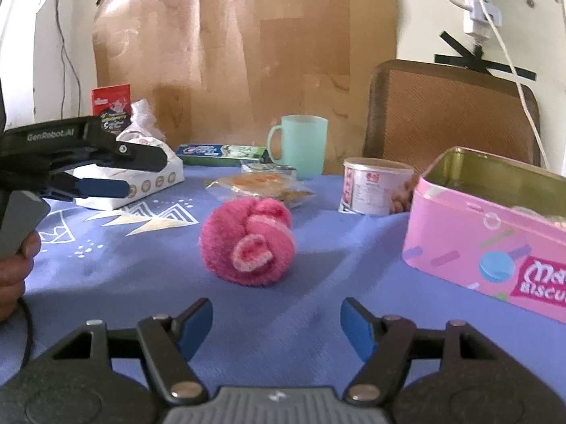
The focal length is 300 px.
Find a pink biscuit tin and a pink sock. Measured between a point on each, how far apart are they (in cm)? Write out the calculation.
Pink biscuit tin: pixel (466, 233), depth: about 18.2 cm
Pink sock: pixel (246, 244), depth: about 17.7 cm
Gap in the image plane: about 15.2 cm
Depth gap = 18.2 - 17.7 = 0.5 cm
Total distance = sqrt(gap in the image plane^2 + depth gap^2) = sqrt(15.2^2 + 0.5^2) = 15.2 cm
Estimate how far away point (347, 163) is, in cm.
32.8
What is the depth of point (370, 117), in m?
0.503
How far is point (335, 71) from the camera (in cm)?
50.9
